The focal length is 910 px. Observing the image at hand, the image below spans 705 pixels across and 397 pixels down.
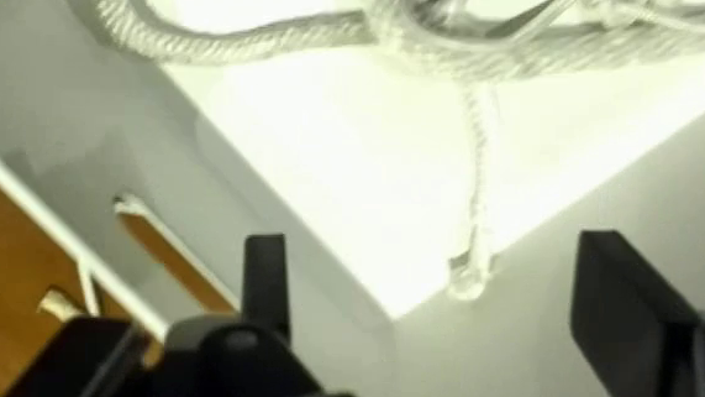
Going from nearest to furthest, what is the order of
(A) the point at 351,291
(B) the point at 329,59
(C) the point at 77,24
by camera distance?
(C) the point at 77,24
(B) the point at 329,59
(A) the point at 351,291

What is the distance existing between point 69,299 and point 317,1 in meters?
0.234

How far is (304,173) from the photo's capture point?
484 millimetres

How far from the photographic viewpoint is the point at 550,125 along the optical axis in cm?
48.0

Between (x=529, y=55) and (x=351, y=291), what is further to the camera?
(x=351, y=291)

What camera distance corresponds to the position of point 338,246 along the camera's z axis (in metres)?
0.504

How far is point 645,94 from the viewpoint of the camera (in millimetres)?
475

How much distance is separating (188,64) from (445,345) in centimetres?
19.5

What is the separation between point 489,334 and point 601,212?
0.281 ft

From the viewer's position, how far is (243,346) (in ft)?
0.397

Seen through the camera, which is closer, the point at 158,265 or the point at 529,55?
the point at 158,265

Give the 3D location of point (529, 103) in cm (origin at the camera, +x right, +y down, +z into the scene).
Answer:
(9.0, -4.9, 47.4)

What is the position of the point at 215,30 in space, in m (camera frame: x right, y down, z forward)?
(-0.068, -0.083, 0.441)

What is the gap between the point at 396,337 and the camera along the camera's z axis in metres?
0.509

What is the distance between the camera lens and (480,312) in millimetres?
480

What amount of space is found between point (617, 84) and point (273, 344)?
1.267ft

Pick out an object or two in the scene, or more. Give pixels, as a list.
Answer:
- thin cord (478, 183)
- thicker braided rope (246, 42)

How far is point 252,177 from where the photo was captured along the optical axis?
0.480 meters
